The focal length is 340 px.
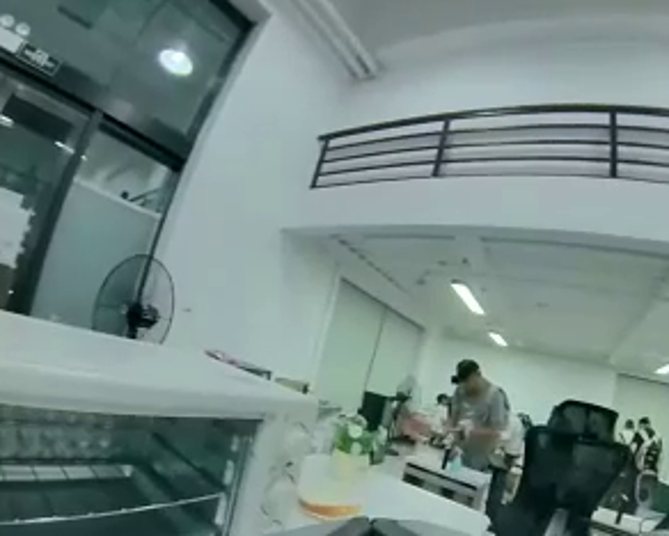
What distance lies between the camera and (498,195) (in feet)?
8.375

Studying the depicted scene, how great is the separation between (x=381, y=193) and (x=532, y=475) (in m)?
2.604

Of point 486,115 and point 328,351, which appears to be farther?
point 328,351

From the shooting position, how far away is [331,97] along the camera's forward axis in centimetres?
437.0

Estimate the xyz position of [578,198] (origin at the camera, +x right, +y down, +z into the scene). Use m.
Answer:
(1.699, -0.575, 2.180)

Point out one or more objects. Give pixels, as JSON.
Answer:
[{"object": "wire rack", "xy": [56, 511]}]

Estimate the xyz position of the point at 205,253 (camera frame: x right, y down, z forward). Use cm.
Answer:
(-119.1, -16.4, 318.5)

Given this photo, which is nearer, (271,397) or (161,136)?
(271,397)

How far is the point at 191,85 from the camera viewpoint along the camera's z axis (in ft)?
10.898

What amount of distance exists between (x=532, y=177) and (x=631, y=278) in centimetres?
150.3

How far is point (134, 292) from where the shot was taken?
2860 millimetres

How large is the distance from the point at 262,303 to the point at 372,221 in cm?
145.5

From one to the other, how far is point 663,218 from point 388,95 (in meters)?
3.184

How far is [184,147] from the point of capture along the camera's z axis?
3219mm

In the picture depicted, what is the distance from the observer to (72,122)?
96.39 inches

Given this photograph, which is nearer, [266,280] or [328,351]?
[266,280]

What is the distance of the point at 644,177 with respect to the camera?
2108 millimetres

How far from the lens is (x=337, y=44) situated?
13.427 ft
